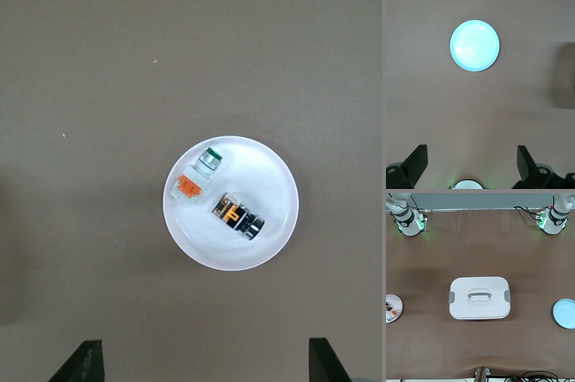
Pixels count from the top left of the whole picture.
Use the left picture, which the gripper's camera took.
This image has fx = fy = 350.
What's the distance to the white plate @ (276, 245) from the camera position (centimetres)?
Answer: About 48.2 centimetres
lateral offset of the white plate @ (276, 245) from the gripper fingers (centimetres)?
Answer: 8.0 centimetres right
